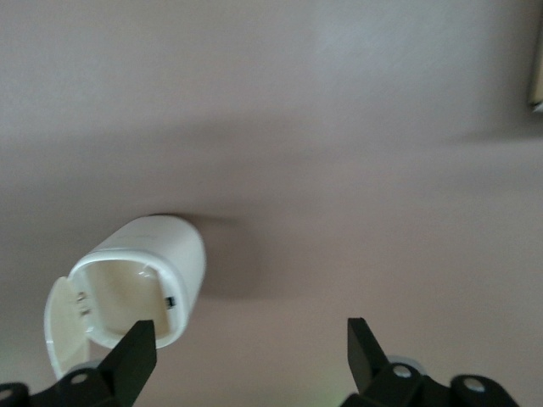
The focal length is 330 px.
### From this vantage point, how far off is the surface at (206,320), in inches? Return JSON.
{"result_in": 21.7}

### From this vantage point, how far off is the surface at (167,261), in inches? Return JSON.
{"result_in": 15.4}

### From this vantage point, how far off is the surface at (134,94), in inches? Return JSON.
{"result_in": 16.9}

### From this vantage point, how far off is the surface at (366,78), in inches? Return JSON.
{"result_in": 16.1}

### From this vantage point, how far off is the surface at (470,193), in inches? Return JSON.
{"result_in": 17.9}

